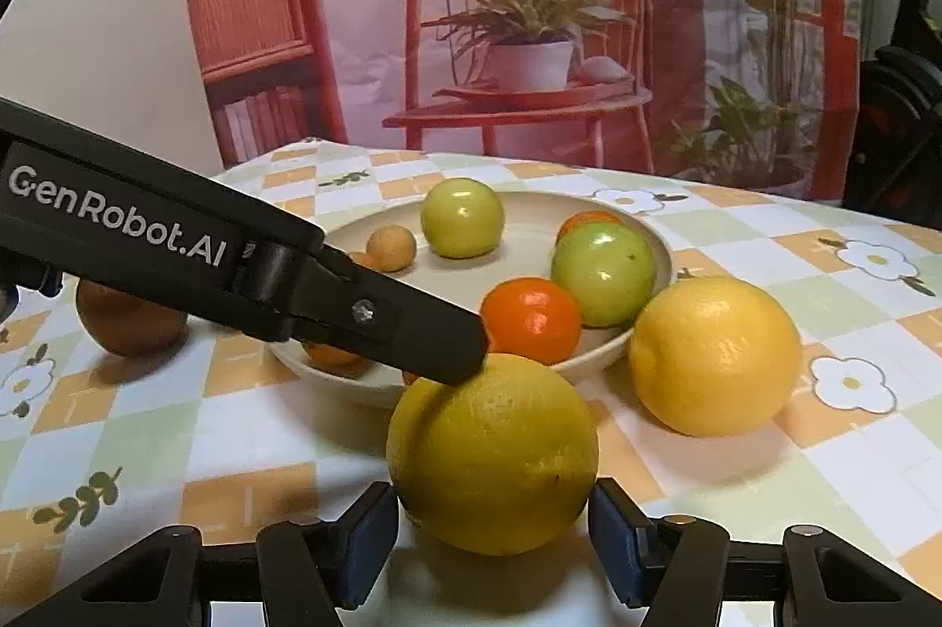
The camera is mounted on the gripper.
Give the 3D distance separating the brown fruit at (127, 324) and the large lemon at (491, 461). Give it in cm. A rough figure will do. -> about 24 cm
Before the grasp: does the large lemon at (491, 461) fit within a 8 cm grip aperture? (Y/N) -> Y
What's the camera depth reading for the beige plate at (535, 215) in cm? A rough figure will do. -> about 34 cm
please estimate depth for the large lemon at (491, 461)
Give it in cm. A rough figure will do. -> about 12 cm
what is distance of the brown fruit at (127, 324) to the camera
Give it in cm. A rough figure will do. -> about 26 cm
